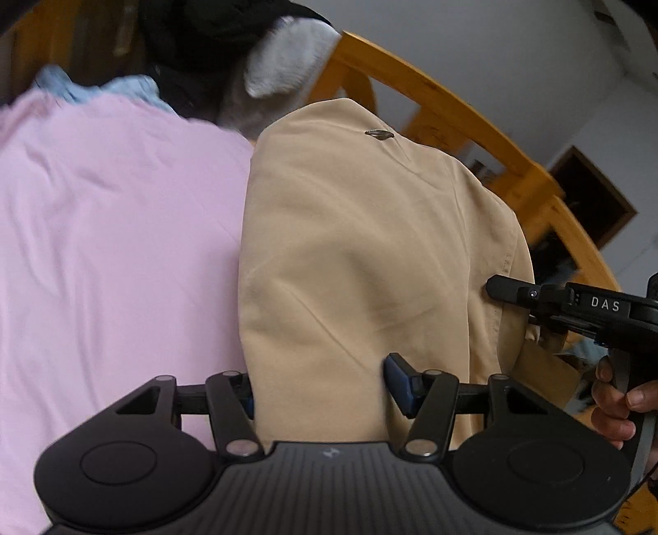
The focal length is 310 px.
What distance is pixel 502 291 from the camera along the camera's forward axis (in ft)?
0.72

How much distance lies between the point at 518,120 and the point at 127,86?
261.9 cm

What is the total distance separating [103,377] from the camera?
176 millimetres

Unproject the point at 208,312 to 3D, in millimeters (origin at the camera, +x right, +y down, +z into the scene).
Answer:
(-110, 28, 259)

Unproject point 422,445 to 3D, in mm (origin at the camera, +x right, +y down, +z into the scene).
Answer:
(21, 37, 60)

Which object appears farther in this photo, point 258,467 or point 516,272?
point 516,272

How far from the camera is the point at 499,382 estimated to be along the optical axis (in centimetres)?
8.6

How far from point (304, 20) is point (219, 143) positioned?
568mm

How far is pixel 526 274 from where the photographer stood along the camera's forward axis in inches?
9.40

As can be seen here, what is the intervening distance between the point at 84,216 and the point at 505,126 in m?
2.67

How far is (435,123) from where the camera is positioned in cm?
50.2

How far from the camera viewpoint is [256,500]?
0.143 feet

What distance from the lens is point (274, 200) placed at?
0.499 ft

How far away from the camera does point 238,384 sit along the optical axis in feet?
0.34

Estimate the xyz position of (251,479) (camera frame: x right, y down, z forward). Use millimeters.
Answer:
(-15, 38, 49)

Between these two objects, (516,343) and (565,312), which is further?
(516,343)

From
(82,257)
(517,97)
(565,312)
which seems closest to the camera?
(565,312)

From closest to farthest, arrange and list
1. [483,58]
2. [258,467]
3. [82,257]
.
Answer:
[258,467]
[82,257]
[483,58]

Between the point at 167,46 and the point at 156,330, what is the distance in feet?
2.32

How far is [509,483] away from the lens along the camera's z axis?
4.2 cm

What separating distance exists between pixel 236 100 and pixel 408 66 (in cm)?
55.2

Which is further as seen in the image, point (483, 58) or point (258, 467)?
point (483, 58)

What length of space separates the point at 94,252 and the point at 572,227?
83.6 centimetres
